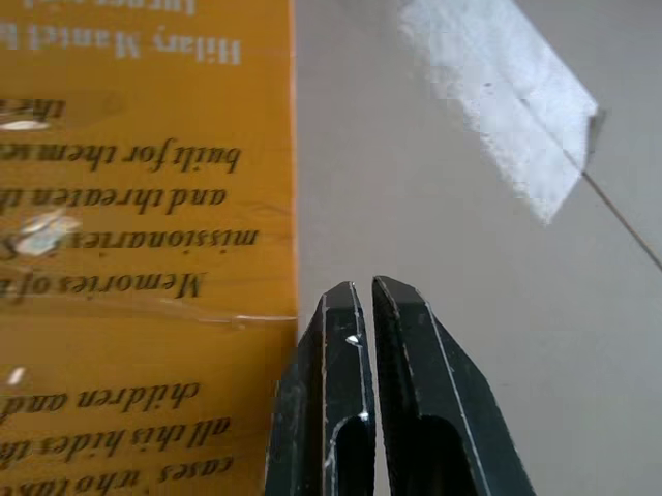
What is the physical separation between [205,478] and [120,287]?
1.69 inches

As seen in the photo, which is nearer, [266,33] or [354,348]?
[354,348]

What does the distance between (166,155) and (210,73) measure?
0.83 inches

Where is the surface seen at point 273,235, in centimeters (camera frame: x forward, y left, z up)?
(9.4, 1.2, 0.3)

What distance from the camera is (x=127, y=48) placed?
8.7 cm

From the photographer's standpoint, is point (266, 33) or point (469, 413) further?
point (266, 33)

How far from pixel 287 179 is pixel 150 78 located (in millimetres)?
37

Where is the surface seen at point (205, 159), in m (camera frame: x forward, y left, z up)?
(0.090, 0.027, 0.020)

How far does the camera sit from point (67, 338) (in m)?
0.079

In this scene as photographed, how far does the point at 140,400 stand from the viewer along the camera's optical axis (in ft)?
0.264

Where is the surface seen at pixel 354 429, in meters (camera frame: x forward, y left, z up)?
(0.059, -0.004, -0.027)

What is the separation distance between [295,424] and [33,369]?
2.10 inches

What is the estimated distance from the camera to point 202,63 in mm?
90

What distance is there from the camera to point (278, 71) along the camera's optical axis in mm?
96

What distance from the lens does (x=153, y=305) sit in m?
0.084

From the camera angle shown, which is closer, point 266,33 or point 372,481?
point 372,481

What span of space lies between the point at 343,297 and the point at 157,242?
0.134 feet

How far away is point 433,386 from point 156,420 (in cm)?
5.5

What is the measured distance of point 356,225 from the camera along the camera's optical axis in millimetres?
123

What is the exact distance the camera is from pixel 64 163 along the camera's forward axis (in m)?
0.083

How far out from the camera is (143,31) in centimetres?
8.7
